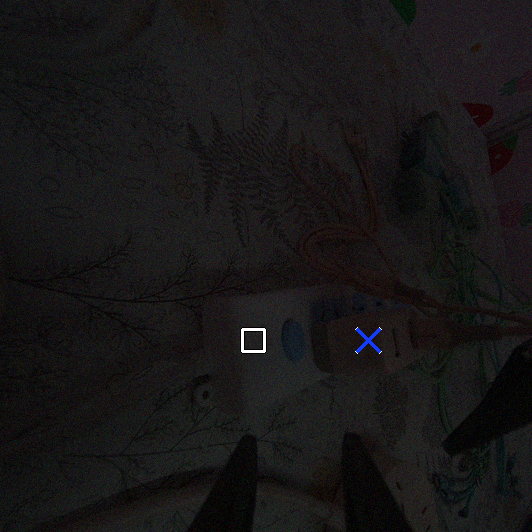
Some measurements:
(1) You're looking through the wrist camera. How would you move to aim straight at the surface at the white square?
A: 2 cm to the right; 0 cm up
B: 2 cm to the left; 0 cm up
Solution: B
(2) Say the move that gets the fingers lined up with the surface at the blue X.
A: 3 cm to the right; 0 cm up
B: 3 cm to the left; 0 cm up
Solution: A
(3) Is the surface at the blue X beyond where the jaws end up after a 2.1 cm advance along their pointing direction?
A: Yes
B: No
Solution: A
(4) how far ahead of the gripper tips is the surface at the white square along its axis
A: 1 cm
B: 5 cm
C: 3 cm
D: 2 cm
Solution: B
